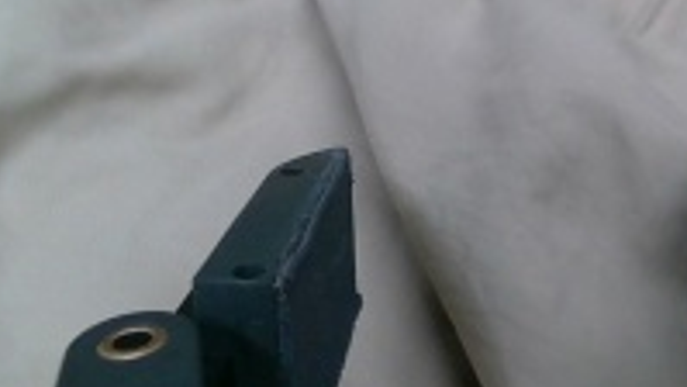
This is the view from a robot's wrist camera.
1. Which is more close to camera, the spot at (277, 101) or the spot at (453, 316)?
the spot at (453, 316)
2. What's the camera's distance to the spot at (378, 274)?
roughly 143 mm
3. Need to know the nearer one: the spot at (274, 240) or the spot at (422, 15).
the spot at (274, 240)
4. From where this photo was taken, how far away is the spot at (129, 229)?
roughly 170 mm
